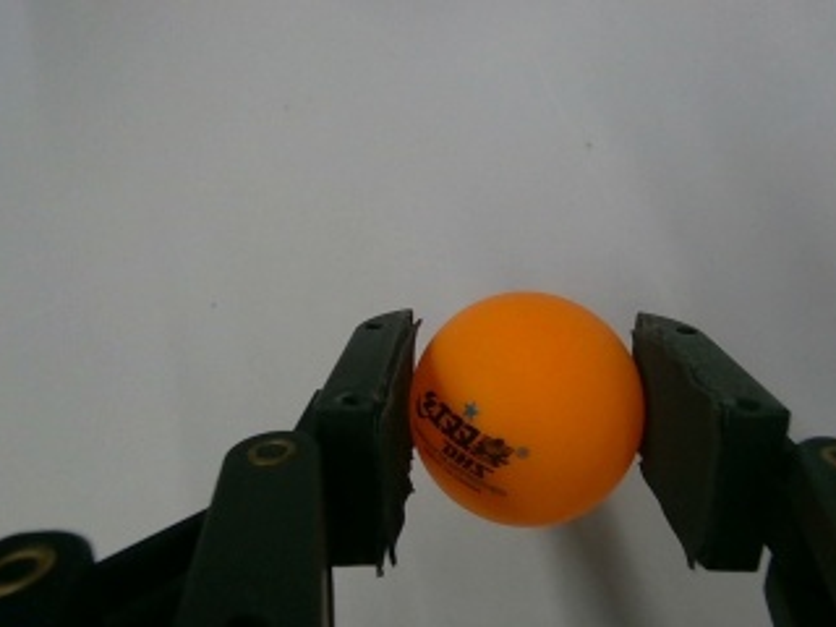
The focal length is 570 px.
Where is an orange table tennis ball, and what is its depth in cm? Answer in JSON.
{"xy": [526, 401], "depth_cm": 7.2}
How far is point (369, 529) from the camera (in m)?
0.073
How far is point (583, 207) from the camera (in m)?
0.166
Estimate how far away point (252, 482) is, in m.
0.062
